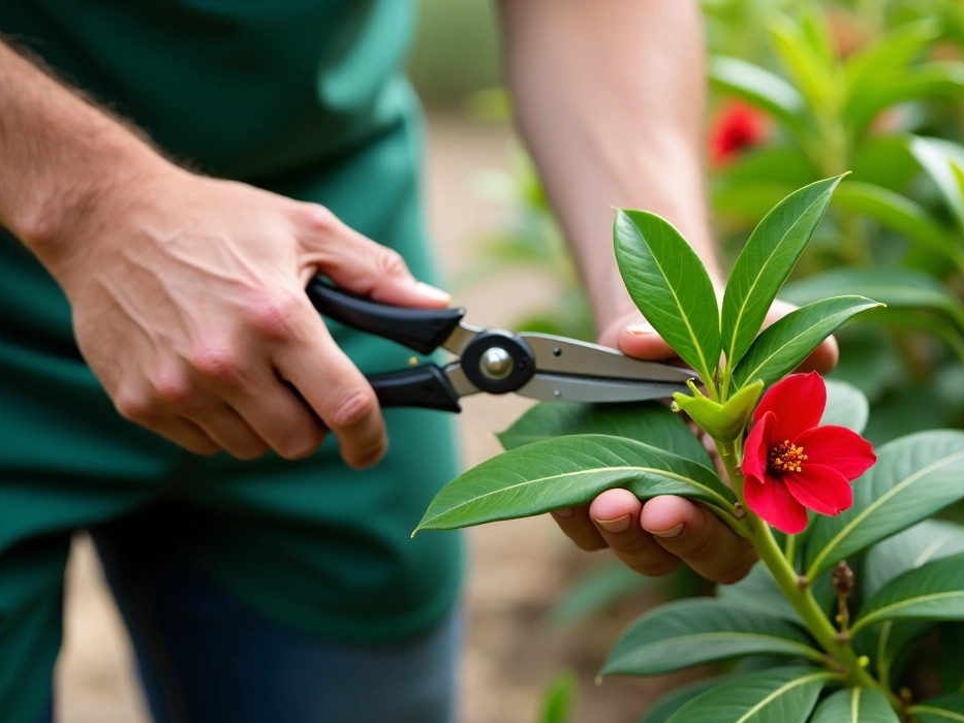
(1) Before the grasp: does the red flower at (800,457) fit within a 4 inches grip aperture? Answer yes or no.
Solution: Yes
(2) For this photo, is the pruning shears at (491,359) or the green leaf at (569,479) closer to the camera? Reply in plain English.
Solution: Going with the green leaf.
